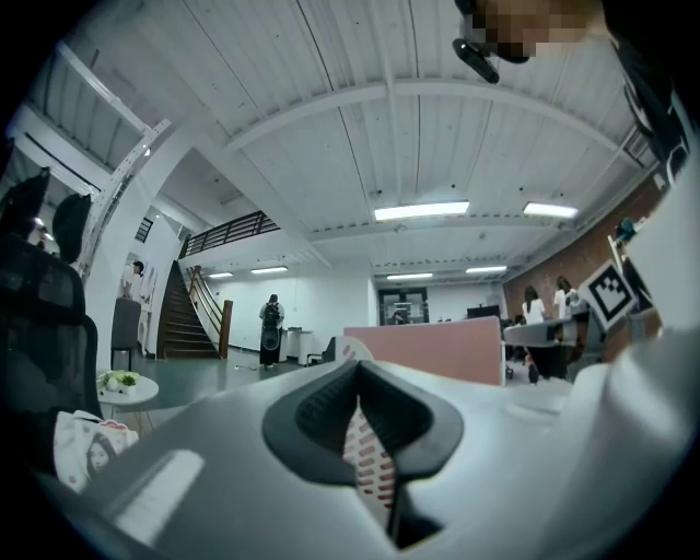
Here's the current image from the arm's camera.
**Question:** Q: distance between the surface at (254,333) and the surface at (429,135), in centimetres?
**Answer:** 511.5 cm.

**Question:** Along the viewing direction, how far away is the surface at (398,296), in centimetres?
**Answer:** 546.1 cm.

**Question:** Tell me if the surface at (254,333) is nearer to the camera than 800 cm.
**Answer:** Yes.

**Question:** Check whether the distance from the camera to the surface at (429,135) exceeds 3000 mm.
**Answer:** No.

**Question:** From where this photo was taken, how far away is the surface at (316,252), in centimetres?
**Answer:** 327.8 cm.

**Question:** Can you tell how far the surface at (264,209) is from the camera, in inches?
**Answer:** 78.4 in.

